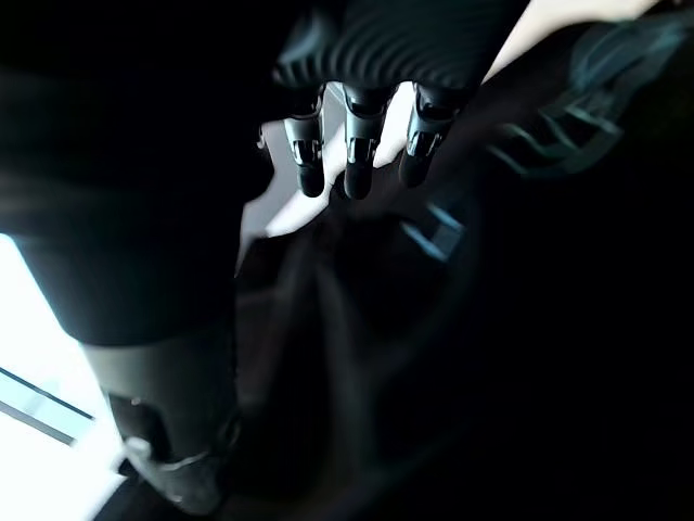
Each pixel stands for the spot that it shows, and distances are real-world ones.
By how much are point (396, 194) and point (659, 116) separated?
0.145m

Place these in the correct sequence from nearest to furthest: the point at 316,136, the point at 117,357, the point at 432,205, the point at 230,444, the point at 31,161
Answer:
1. the point at 31,161
2. the point at 117,357
3. the point at 230,444
4. the point at 316,136
5. the point at 432,205

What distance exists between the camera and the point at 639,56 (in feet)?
0.623

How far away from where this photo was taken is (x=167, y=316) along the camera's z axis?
2.56 inches

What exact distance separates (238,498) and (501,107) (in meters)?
0.265

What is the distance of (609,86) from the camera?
0.192m

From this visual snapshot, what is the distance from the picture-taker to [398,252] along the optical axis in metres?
0.194

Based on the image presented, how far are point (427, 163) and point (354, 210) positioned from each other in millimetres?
93

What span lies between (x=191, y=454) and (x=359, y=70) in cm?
10.0

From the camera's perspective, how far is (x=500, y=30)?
0.060 meters

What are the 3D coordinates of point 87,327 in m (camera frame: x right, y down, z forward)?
(-0.048, 0.010, 0.063)

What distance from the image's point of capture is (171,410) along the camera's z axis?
79 mm

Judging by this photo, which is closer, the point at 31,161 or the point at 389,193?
the point at 31,161

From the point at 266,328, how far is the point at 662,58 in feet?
0.907

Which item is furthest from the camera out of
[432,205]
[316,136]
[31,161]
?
[432,205]

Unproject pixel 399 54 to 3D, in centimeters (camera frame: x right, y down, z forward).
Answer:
(1.1, -4.1, 6.1)

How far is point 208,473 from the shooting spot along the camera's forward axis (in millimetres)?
91

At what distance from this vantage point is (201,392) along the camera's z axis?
3.14 inches

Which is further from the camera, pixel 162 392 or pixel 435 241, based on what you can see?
pixel 435 241

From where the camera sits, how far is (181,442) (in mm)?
84

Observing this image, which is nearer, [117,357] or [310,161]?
[117,357]

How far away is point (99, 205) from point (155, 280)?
1.6 cm

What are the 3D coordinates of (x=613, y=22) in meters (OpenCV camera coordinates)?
(0.176, -0.161, 0.204)
